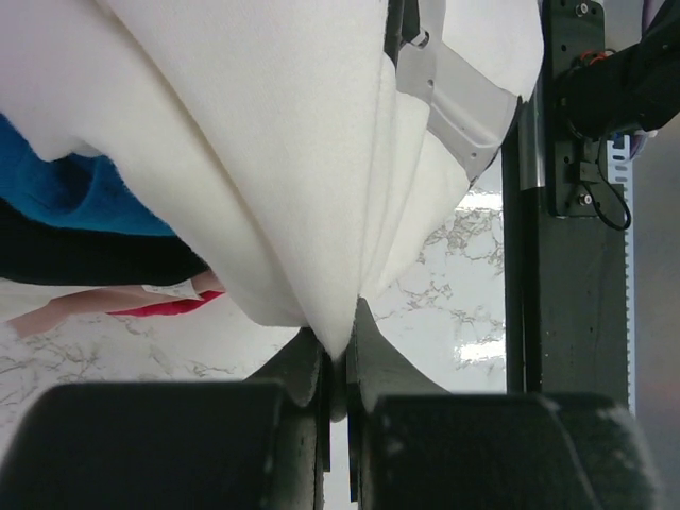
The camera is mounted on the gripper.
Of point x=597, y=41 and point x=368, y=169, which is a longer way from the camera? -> Point x=597, y=41.
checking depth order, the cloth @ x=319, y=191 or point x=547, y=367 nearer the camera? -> The cloth @ x=319, y=191.
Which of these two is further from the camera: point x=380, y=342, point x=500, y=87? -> Point x=500, y=87.
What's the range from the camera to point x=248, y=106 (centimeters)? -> 8.0 cm.
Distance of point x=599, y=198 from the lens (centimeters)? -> 38.7 cm.
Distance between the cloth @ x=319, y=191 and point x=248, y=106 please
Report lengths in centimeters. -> 2.1 cm.
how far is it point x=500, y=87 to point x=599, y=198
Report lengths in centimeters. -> 26.6 cm.
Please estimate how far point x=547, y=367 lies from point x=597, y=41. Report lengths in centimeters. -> 30.7 cm.
